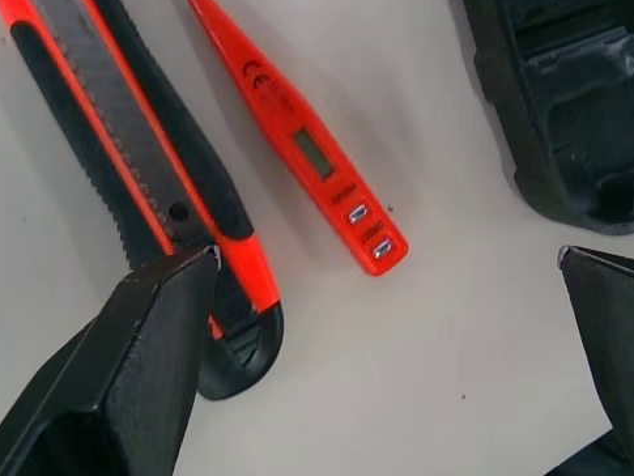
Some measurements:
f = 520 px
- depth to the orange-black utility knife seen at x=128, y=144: 14.6 centimetres.
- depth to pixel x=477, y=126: 18.2 centimetres.
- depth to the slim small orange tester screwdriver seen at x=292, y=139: 16.1 centimetres.
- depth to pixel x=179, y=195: 15.0 centimetres.
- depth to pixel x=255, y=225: 17.0 centimetres.
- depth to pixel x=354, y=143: 17.4 centimetres.
